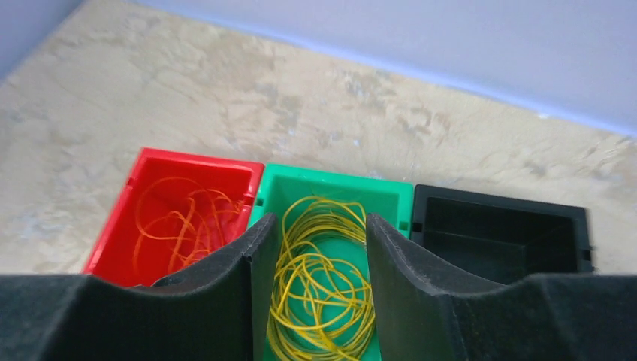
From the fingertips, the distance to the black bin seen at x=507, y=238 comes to 216 millimeters.
